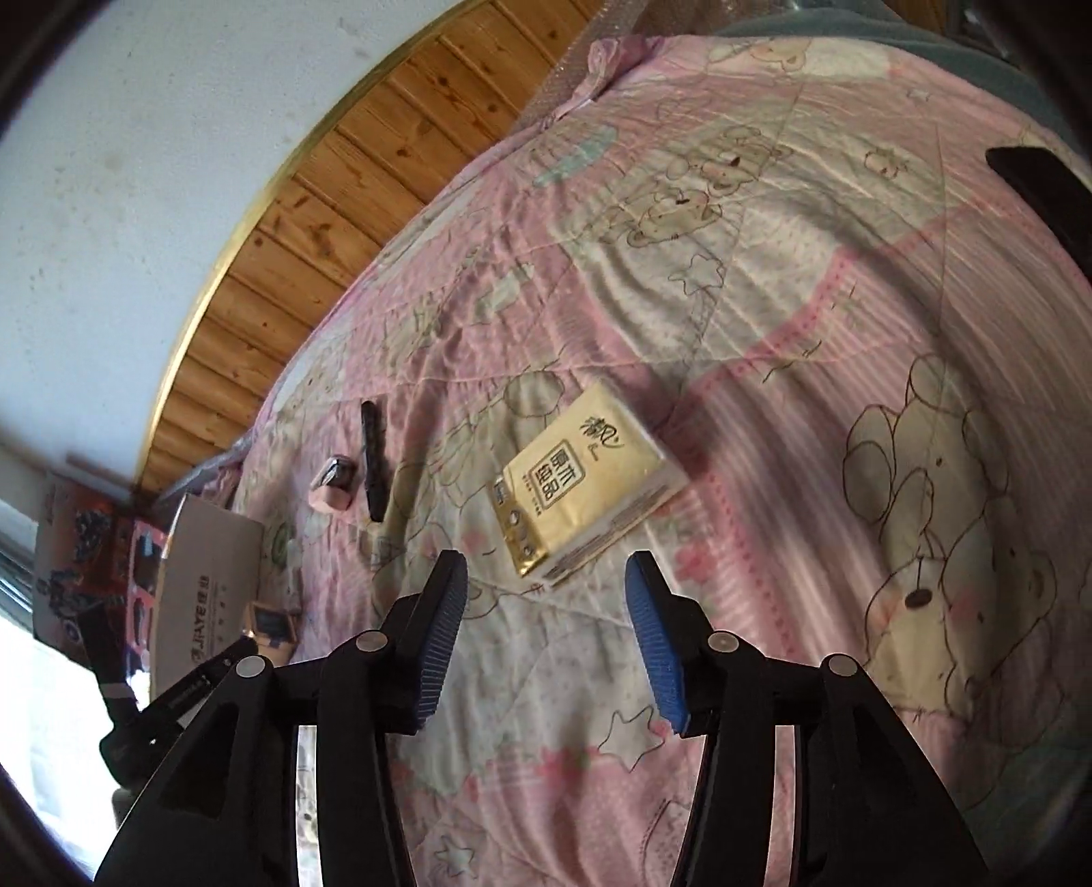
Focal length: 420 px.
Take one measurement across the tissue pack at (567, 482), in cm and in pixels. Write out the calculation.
True size ≈ 5.6 cm
Edge pixels: (531, 441), (616, 540)
Size in the image = sqrt((616 - 531)^2 + (540 - 441)^2) = 130 px
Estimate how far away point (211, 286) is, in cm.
47.3
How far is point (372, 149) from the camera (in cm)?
42.8
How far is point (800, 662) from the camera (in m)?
0.104
